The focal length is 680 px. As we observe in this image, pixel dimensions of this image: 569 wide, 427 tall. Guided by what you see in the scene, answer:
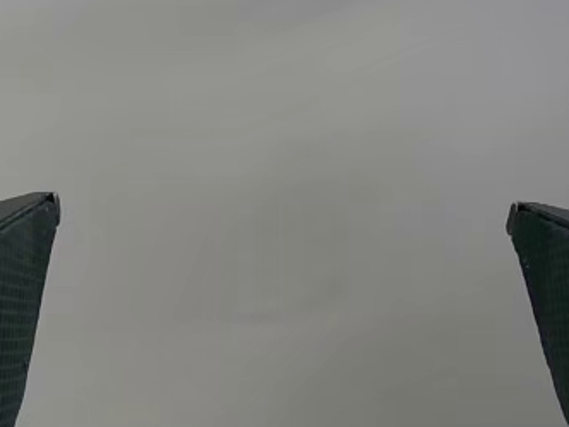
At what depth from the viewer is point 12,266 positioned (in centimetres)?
8.0

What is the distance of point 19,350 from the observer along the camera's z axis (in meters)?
0.08

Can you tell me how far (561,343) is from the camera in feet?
0.30

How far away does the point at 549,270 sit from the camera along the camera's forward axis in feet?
0.31

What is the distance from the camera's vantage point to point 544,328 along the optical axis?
9.7cm
